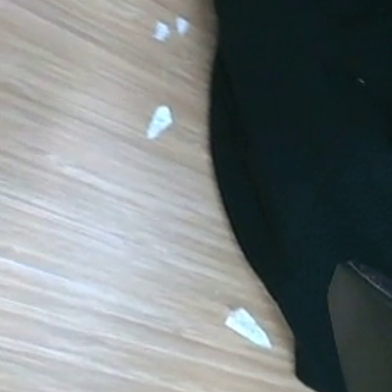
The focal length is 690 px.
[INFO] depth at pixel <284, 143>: 340 mm.
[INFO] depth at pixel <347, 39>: 344 mm.
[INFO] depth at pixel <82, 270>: 320 mm.
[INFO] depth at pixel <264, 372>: 384 mm.
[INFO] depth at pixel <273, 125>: 336 mm.
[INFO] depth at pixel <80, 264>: 319 mm.
